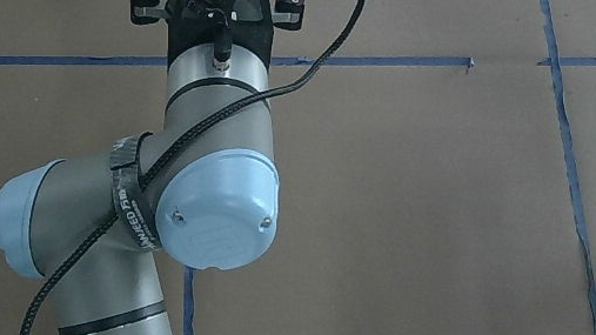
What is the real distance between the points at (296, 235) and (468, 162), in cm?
19.9
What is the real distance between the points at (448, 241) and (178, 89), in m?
0.393
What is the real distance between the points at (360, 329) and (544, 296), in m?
0.187
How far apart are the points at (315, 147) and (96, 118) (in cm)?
23.4
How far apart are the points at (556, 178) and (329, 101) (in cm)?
24.7
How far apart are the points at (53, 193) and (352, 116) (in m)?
0.426
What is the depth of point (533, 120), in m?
0.875
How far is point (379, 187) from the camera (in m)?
0.850
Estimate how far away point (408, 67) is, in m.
0.897
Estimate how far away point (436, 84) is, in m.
0.892
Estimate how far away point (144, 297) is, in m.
0.545
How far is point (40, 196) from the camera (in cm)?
54.9
